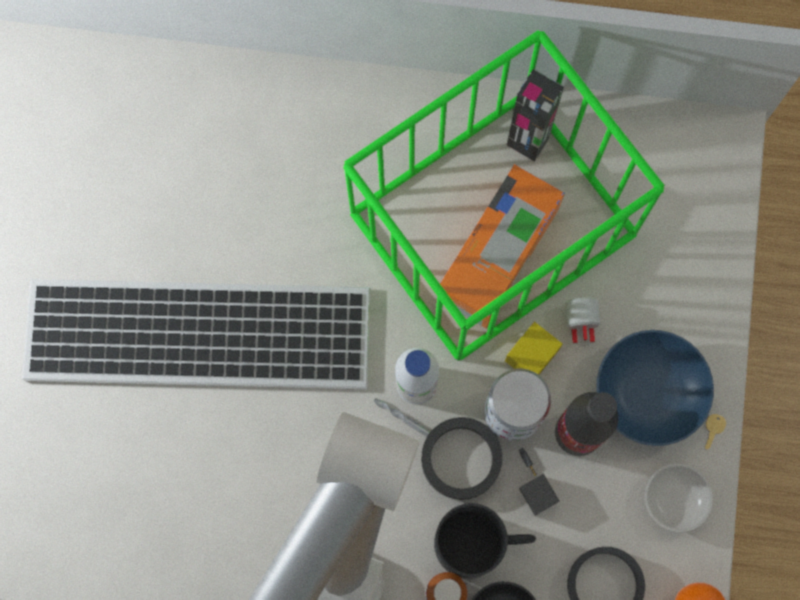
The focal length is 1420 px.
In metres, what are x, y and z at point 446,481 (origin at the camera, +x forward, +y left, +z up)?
(1.770, -0.058, -0.226)

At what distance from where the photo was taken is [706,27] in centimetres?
167.1

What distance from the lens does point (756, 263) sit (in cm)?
273.5

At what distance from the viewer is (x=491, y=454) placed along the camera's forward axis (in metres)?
1.77

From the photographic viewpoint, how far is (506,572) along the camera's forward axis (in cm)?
174.6

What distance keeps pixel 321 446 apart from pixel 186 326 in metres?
0.23

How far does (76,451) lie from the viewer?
1781mm

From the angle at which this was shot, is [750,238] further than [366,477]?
Yes

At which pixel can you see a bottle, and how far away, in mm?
(587,423), 1608 mm

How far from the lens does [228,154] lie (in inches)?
73.36

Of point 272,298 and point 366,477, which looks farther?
point 272,298

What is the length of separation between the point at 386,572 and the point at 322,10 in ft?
2.27

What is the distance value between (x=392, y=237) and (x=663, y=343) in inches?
15.14

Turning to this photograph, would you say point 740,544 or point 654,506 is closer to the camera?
point 654,506

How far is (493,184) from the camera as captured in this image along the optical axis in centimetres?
185.3

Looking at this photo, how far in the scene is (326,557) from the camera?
4.458 ft

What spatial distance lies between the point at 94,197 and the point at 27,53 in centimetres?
22.3

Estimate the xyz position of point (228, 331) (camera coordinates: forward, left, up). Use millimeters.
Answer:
(1795, 216, -40)
